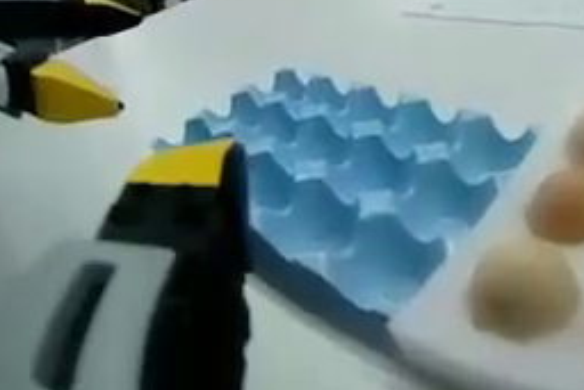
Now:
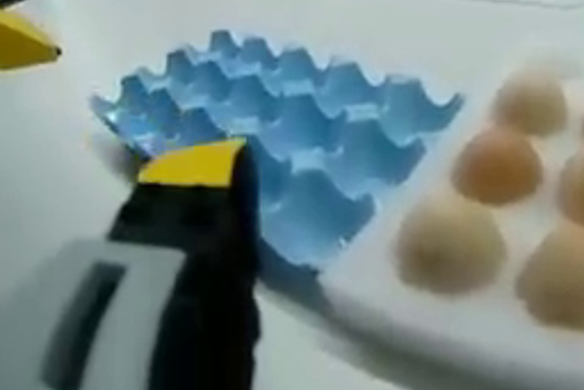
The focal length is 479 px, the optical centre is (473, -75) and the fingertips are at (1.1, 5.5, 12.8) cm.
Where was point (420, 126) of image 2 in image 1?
[492, 164]
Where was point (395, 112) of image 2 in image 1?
[466, 150]
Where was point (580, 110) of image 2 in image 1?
out of view
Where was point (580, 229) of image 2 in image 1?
out of view
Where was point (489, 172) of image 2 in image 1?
[563, 211]
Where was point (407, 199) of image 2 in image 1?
[480, 242]
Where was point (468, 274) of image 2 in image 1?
[542, 318]
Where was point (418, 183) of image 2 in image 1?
[491, 225]
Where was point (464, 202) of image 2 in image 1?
[538, 243]
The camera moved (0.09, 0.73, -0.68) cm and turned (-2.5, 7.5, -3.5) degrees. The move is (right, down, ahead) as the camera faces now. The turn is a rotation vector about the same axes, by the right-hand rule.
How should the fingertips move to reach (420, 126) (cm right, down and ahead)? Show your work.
Same point in image 1: (492, 164)
Lens distortion: too large to triangulate
Depth by eye ≈ 26.4 cm
Right of the camera ≈ -3.1 cm
Down from the camera ≈ 11.9 cm
Offset = (right, down, depth) - fingertips = (-3.1, 11.9, 26.4) - (1.1, 5.5, 12.8) = (-4.2, 6.4, 13.6) cm
Between the fingers? no
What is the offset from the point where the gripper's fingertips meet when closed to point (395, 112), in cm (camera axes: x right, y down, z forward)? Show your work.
Same point in image 1: (466, 150)
Lens distortion: too large to triangulate
Depth by eye ≈ 26.9 cm
Right of the camera ≈ -4.7 cm
Down from the camera ≈ 11.2 cm
Offset = (right, down, depth) - fingertips = (-4.7, 11.2, 26.9) - (1.1, 5.5, 12.8) = (-5.8, 5.7, 14.1) cm
Between the fingers? no
